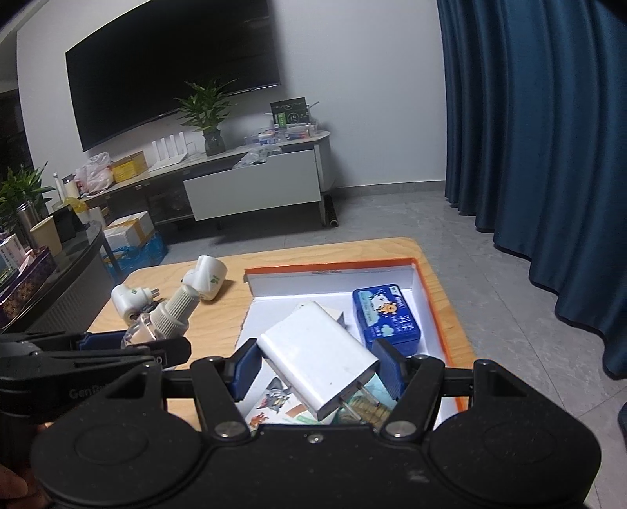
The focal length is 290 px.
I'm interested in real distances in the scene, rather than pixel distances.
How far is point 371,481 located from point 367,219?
1479 millimetres

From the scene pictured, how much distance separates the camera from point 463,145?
119.4 cm

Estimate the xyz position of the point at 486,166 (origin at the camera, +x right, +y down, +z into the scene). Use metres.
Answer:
(0.746, -0.476, 1.066)

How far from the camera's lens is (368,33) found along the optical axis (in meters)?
1.144

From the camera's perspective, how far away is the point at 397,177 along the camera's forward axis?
1.665 metres

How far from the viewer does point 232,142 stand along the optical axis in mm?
1514

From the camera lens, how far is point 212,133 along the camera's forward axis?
4.183 ft

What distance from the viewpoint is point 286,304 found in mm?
394

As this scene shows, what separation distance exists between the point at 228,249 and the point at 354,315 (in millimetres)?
1172

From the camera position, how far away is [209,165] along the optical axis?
1231 mm

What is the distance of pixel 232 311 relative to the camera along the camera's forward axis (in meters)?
0.399

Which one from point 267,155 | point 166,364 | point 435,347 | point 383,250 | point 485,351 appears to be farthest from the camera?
point 267,155

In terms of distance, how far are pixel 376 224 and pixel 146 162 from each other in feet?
4.664

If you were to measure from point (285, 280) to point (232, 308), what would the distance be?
90 mm

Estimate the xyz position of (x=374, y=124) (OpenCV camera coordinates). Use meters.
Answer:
(0.325, -0.848, 1.472)

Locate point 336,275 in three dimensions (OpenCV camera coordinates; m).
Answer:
(0.026, 0.000, 0.383)

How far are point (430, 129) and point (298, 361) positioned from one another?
5.723 ft

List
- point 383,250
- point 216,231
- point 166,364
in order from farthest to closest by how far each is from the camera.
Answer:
point 216,231 > point 383,250 > point 166,364

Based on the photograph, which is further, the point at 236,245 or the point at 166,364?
the point at 236,245

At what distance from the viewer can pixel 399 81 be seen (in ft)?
4.282

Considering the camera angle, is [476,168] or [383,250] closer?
[383,250]

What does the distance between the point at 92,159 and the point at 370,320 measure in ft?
6.056
